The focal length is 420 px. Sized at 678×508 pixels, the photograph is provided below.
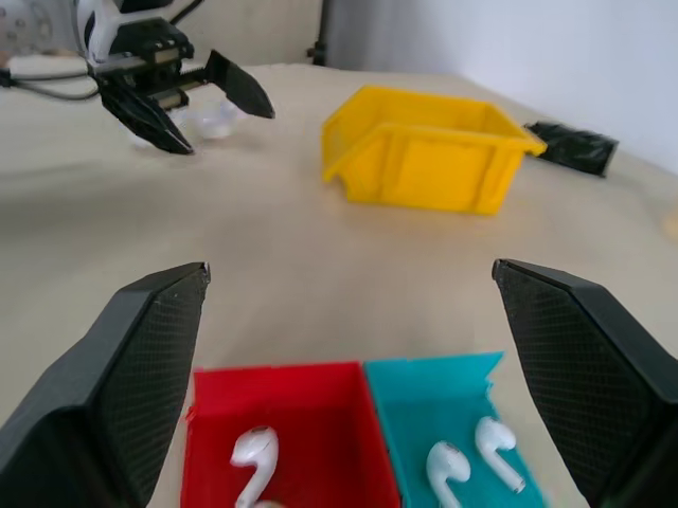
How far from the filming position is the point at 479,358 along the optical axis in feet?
0.66

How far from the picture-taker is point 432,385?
0.666 ft

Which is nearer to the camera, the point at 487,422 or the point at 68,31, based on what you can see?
the point at 487,422

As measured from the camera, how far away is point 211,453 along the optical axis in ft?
0.57

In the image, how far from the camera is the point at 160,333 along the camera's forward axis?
0.240 feet

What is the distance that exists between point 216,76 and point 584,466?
1.162ft

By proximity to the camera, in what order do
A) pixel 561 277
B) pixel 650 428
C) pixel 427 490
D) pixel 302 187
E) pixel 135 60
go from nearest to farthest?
pixel 650 428 → pixel 561 277 → pixel 427 490 → pixel 135 60 → pixel 302 187

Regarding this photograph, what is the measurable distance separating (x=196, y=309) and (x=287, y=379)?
9.8cm

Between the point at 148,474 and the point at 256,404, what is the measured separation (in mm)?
125

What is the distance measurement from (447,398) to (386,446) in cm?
6.0

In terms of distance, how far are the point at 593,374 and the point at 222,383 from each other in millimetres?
145

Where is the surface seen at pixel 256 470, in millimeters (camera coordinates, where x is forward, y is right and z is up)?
(167, -30, -87)

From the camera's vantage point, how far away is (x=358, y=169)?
36.0 cm

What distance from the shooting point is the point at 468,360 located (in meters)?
0.20

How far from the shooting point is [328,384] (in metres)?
0.19

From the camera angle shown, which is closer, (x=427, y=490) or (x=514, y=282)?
(x=514, y=282)

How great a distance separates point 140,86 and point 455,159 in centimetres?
25.6

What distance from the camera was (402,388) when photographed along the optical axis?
7.87 inches

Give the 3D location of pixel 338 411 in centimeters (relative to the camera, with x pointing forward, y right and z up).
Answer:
(19.5, 0.3, -7.4)

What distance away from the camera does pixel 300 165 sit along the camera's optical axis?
0.43 m

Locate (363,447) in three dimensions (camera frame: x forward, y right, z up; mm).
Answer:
(176, 13, -82)

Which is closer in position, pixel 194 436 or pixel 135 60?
pixel 194 436

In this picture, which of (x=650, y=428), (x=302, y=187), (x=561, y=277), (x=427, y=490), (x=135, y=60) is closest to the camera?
(x=650, y=428)
